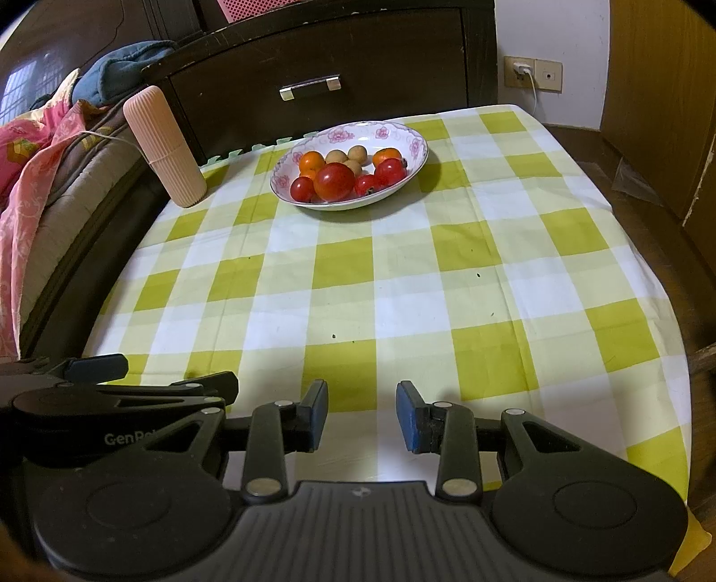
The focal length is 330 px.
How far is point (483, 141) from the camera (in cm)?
36.7
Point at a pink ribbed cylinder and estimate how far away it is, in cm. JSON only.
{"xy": [164, 148], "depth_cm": 33.7}
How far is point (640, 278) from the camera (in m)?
0.214
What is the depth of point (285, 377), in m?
0.243
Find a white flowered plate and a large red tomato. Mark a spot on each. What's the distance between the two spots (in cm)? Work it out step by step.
White flowered plate: at (348, 203), depth ≈ 29.4 cm
Large red tomato: at (334, 181), depth ≈ 31.5 cm
Gap across the image ≈ 3.4 cm
Depth gap = 31.5 - 29.4 = 2.1 cm
Distance = √(gap across the image² + depth gap²) = √(3.4² + 2.1²) = 4.0 cm
